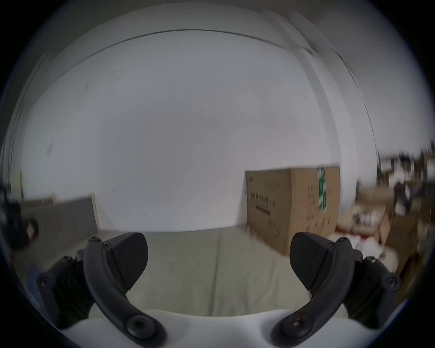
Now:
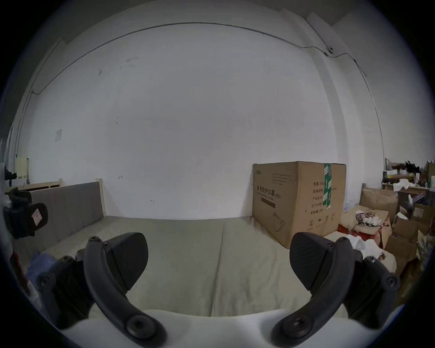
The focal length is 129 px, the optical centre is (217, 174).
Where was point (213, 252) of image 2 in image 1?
[210, 264]
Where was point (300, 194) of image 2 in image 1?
[295, 200]
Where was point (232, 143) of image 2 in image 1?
[223, 151]
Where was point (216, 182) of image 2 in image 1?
[209, 192]
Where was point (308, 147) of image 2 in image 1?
[299, 150]
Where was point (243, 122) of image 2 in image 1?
[234, 129]
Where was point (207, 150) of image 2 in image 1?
[199, 160]
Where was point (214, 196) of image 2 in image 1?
[207, 206]
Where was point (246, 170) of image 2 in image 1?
[239, 179]
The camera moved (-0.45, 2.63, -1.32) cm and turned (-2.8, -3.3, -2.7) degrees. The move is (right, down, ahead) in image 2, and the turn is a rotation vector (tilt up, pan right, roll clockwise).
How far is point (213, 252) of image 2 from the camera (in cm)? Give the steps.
Match in image 1: (210, 264)
Lens distortion: too large to triangulate
Estimated depth ≈ 60.9 cm
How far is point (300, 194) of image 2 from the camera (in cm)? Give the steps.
Match in image 1: (295, 200)
Lens distortion: too large to triangulate
Estimated depth ≈ 57.3 cm
